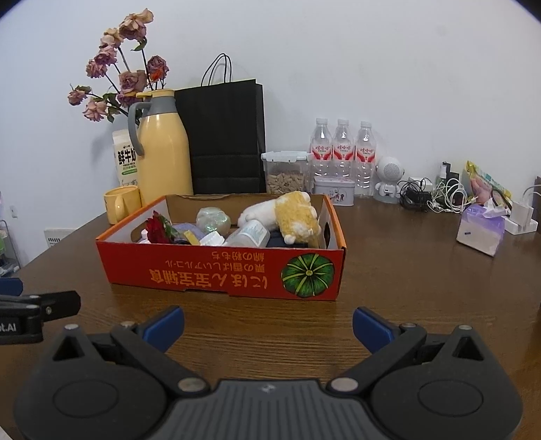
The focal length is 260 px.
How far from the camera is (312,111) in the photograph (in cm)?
69.8

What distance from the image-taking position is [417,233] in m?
0.48

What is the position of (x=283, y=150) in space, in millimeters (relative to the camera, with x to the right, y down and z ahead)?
(39, -205, 751)

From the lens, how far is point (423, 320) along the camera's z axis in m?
0.25

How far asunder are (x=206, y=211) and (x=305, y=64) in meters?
0.53

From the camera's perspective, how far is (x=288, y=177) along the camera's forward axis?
0.64 m

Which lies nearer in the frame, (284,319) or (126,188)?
(284,319)

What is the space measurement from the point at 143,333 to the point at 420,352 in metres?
0.10

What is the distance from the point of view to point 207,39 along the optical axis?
0.65 m

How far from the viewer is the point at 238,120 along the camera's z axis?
0.63 m

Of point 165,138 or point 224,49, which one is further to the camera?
point 224,49

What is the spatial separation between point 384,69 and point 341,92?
0.16 meters

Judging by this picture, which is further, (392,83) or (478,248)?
(392,83)

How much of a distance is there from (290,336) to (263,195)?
29.5 cm

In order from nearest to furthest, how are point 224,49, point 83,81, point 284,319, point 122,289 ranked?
point 284,319
point 122,289
point 224,49
point 83,81

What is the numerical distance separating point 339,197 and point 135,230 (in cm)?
47.4

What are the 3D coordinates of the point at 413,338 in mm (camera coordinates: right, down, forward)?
(49, 39, 72)

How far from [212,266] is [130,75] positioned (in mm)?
562

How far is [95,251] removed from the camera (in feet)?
1.40

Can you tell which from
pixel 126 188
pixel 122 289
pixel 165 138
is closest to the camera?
pixel 122 289

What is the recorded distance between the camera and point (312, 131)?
28.33 inches

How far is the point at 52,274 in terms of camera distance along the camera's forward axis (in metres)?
0.34

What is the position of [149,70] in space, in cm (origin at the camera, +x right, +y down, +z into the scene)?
(-30.5, -39.4, 53.5)
